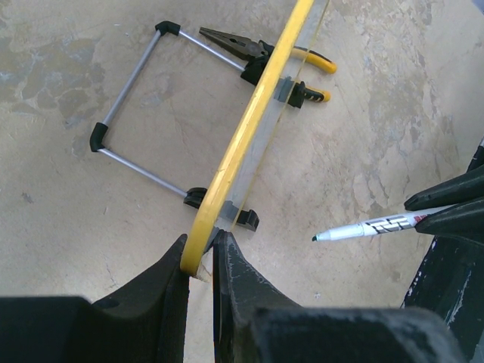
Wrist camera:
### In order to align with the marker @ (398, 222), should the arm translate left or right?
right

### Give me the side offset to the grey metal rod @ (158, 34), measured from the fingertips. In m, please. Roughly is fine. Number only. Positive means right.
-0.06

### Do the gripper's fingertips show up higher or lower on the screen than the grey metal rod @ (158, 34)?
lower

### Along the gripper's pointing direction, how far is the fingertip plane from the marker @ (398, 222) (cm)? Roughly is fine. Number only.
3

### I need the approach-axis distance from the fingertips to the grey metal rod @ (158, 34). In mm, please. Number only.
252

